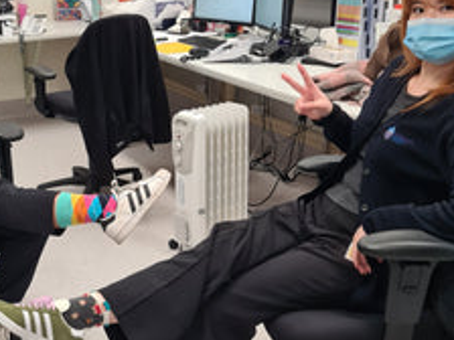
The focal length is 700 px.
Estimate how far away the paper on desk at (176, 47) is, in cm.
376.0
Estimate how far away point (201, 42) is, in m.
3.854
